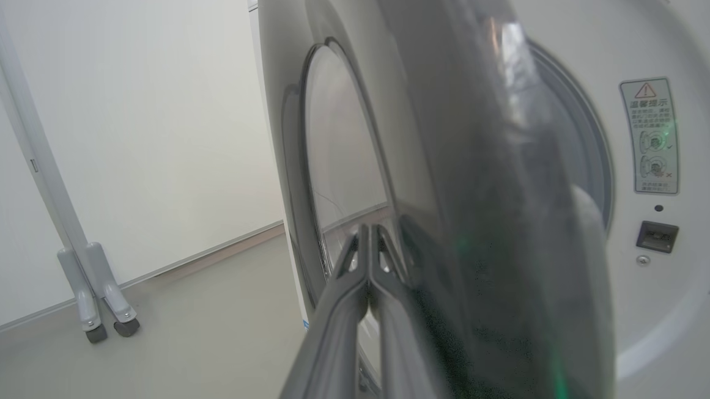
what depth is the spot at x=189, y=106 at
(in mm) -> about 949 mm
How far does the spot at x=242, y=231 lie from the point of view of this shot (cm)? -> about 108.9 cm
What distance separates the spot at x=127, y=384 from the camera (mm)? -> about 630 mm
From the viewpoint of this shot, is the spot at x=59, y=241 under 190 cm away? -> yes
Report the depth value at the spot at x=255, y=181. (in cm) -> about 109.0 cm
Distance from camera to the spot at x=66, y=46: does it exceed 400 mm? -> yes
